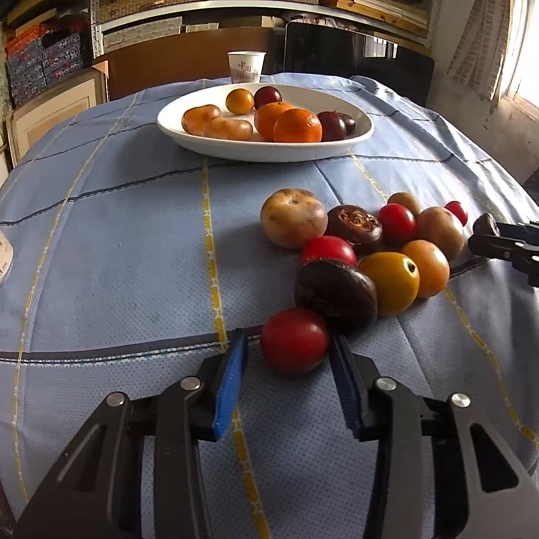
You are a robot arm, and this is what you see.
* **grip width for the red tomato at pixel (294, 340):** 3.1cm
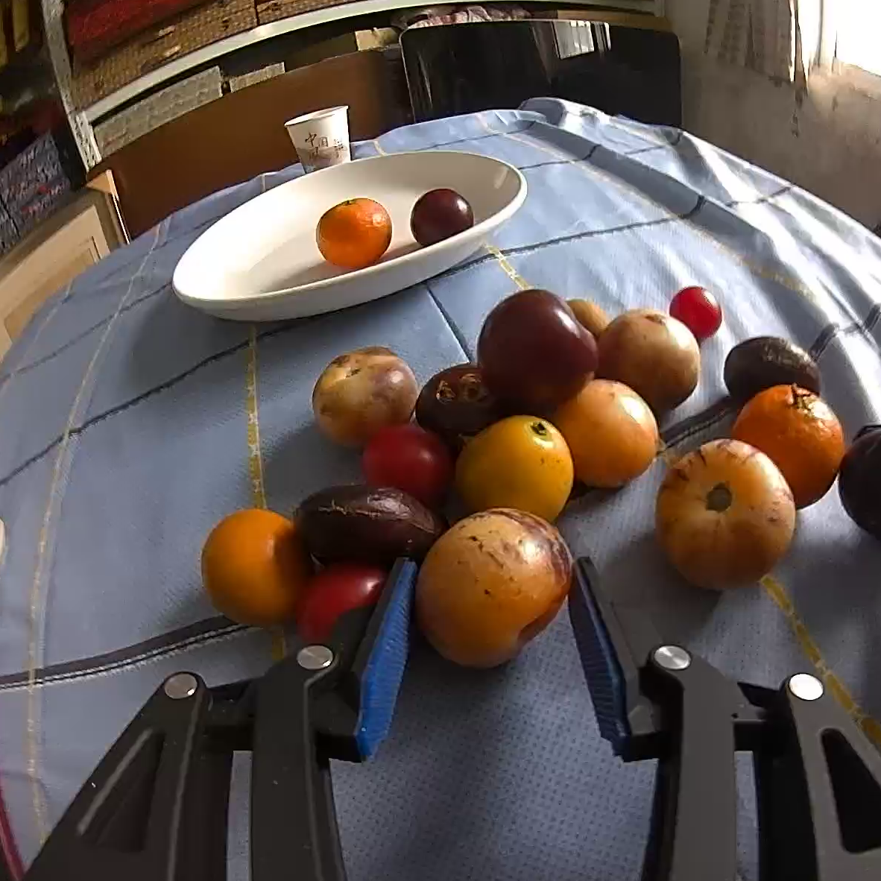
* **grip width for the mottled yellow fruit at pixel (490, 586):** 4.4cm
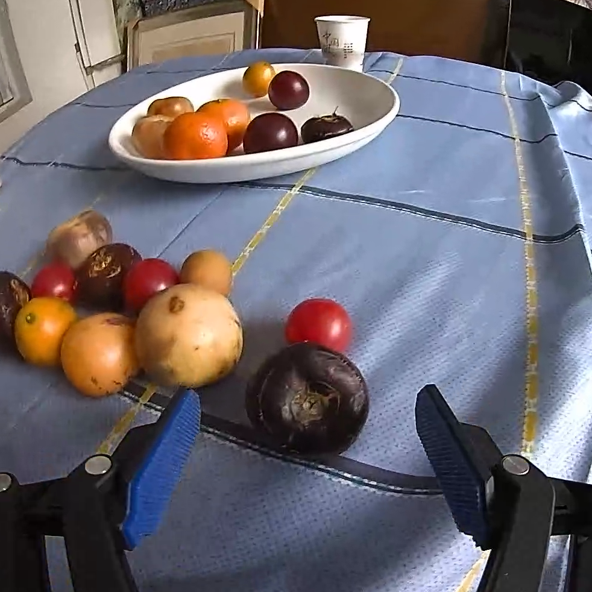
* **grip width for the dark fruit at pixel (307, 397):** 4.1cm
